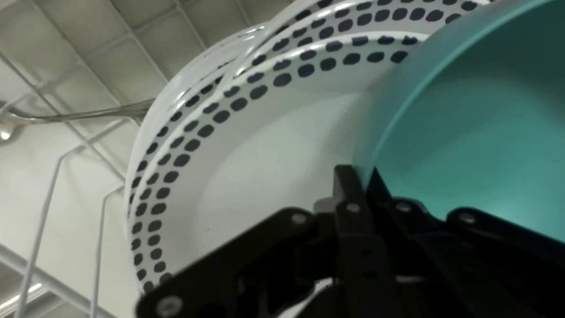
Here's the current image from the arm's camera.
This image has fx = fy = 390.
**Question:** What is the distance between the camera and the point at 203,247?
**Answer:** 24.3 cm

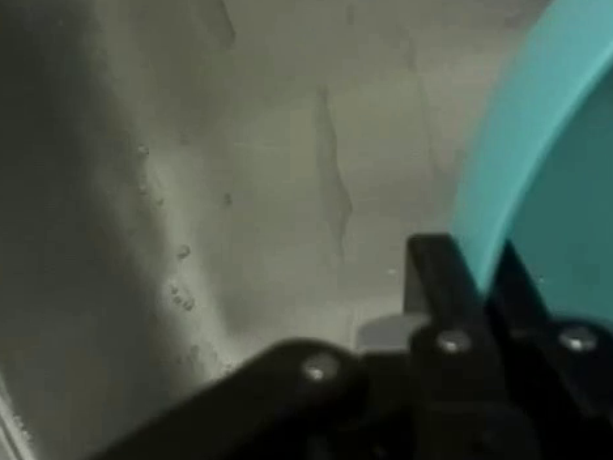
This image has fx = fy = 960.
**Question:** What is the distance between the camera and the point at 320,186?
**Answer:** 46.9 cm

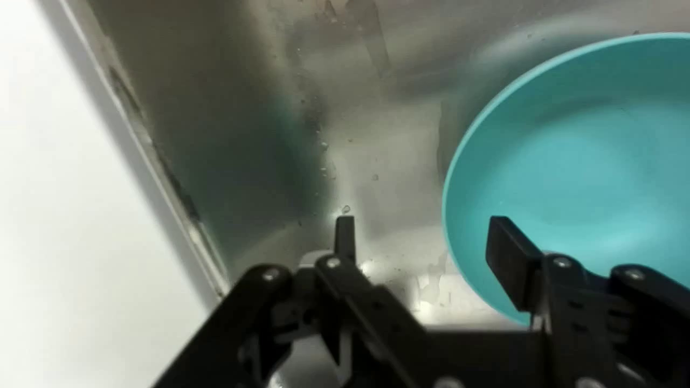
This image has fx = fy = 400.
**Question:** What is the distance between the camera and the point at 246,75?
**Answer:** 27.3 cm

